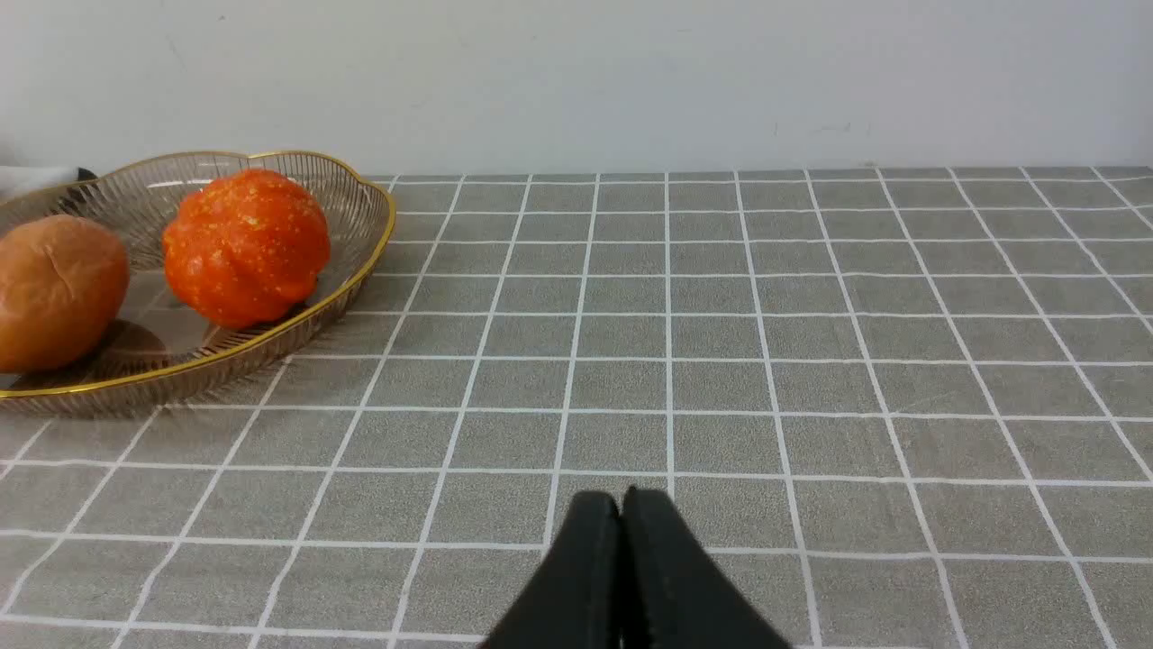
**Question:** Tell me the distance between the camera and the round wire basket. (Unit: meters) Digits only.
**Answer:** 0.425

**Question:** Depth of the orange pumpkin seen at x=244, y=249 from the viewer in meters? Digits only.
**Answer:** 0.400

